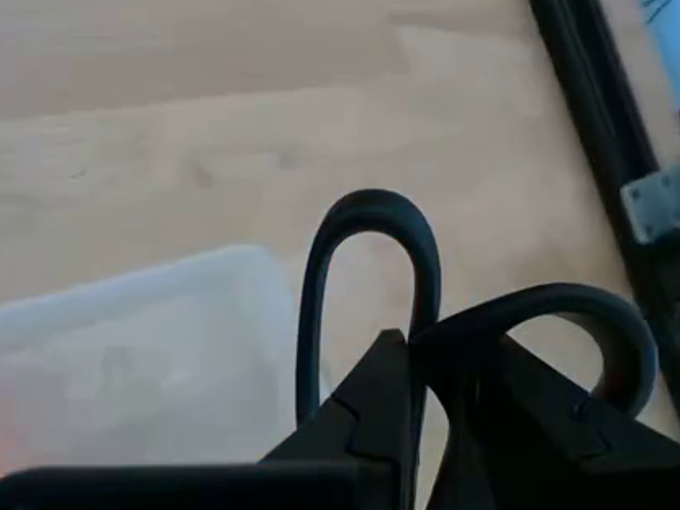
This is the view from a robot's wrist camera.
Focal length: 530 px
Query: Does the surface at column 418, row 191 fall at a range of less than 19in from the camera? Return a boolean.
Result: true
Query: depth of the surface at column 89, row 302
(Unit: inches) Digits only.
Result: 9.4
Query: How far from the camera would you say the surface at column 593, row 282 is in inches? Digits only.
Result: 15.9
